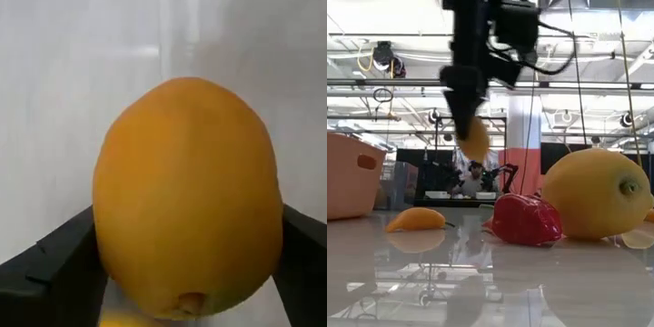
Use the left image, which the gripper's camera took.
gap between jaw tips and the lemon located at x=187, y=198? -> ~0.034 meters.
